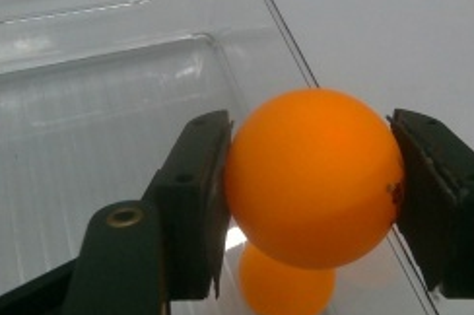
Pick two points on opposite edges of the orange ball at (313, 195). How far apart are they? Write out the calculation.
True span ≈ 3.6 cm
Edges: (313, 90), (313, 267)
Span in the image = 267 - 90 = 177 px
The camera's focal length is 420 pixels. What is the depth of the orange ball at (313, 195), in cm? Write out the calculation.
Depth = focal length × true span / span in the image = 420 × 3.6 / 177 = 8.5 cm
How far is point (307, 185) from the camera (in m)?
0.08
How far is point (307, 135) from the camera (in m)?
0.08
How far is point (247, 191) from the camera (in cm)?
8.5
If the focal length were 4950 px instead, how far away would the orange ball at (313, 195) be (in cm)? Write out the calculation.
Depth = focal length × true span / span in the image = 4950 × 3.6 / 177 = 100.7 cm
